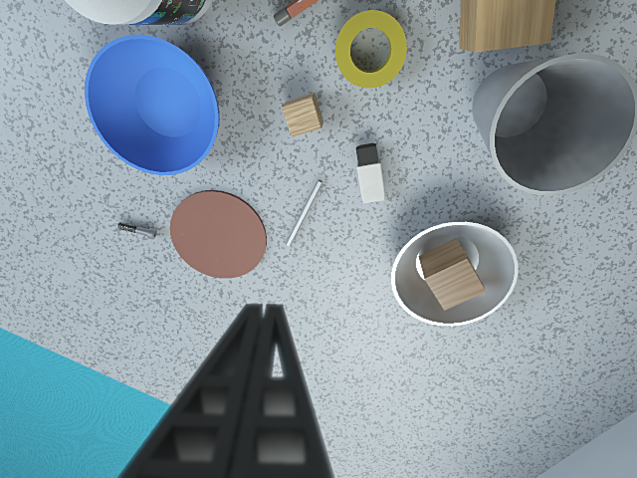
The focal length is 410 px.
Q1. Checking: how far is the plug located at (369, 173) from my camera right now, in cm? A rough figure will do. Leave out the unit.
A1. 37

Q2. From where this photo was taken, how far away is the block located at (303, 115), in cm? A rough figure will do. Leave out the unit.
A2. 34

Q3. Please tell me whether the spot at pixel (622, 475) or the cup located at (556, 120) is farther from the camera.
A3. spot at pixel (622, 475)

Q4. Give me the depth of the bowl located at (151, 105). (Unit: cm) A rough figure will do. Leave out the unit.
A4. 37

